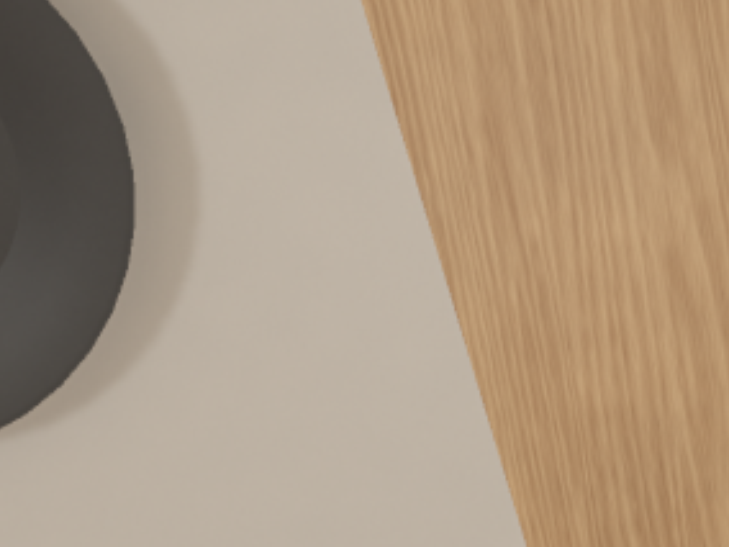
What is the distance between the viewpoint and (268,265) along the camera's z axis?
419mm

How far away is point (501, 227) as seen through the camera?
1.389 feet

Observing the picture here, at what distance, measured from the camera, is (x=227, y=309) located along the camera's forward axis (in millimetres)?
423

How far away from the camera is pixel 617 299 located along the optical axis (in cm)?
43.6
